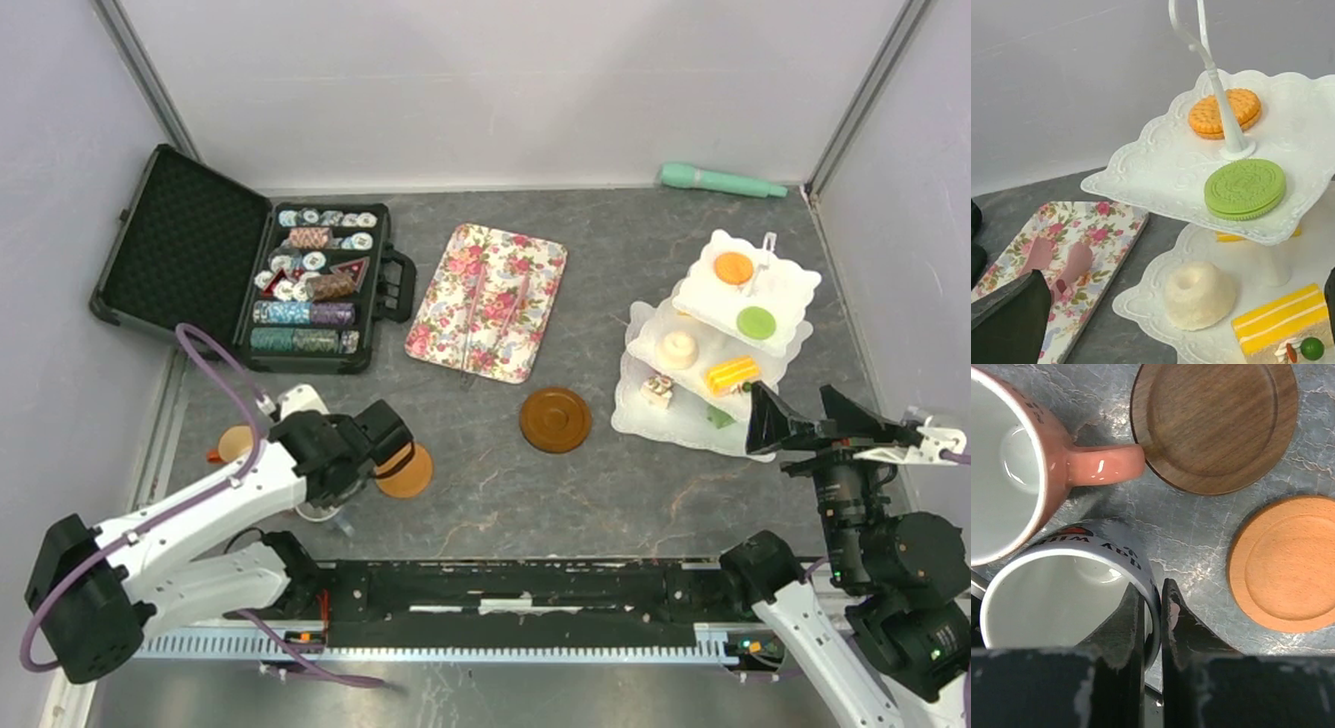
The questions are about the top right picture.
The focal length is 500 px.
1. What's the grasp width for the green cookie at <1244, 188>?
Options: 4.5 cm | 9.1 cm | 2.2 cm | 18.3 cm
4.5 cm
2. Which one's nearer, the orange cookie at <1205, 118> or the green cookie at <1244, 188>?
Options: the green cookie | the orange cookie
the green cookie
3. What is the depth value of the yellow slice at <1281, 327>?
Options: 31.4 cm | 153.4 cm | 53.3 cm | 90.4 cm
31.4 cm
